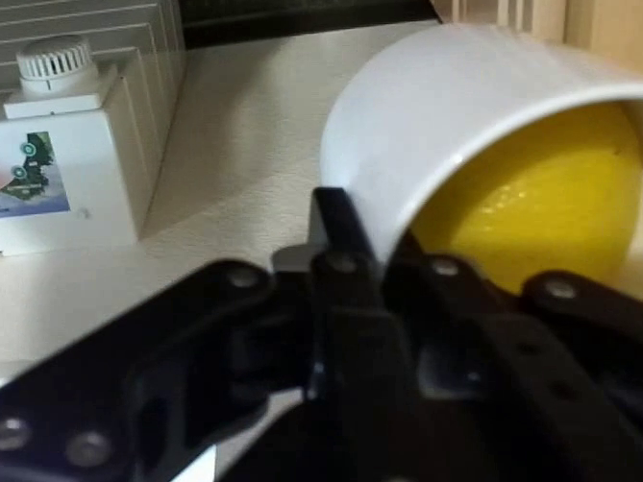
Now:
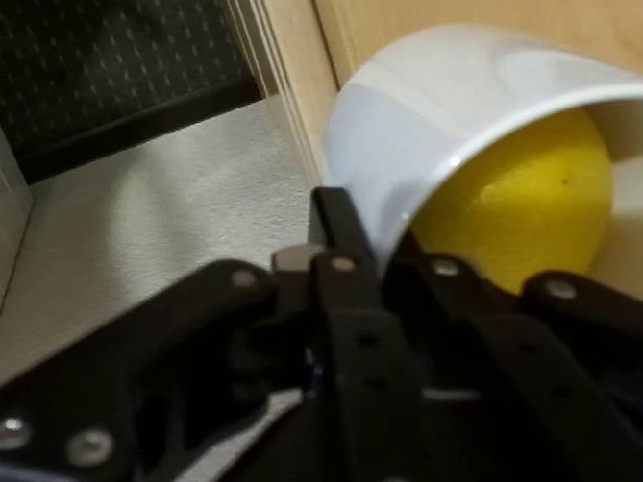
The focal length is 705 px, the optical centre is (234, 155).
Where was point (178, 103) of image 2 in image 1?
[321, 9]
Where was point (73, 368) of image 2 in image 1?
on the gripper
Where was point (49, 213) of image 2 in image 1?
[203, 76]
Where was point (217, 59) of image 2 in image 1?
out of view
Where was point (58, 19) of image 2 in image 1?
out of view
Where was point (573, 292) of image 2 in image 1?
on the gripper
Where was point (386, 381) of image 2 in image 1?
on the gripper
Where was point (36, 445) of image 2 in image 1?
on the gripper
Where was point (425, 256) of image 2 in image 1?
on the gripper
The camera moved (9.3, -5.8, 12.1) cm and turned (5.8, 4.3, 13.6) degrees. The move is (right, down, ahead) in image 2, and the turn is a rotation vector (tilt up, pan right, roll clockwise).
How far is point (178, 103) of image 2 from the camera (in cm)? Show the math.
In image 1: (321, 9)
Lens distortion: small
Without the rotation = (321, 9) rotated by (-5.8, -4.3, -13.6) degrees = (240, 72)
Disparity in x = 240 − 178 = 62 px
Pixels from centre = 240 − 234 = 6 px
Depth = (focal length × move right − pixels from centre × move ahead) / disparity = (705 × 9.3 − 6 × 12.1) / 62 = (6556.5 − 72.6) / 62 = 6483.9 / 62 = 104.6 cm
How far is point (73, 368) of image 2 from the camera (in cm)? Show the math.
In image 1: it moves with the camera, so can't triangulate
Depth ≈ 9.6 cm
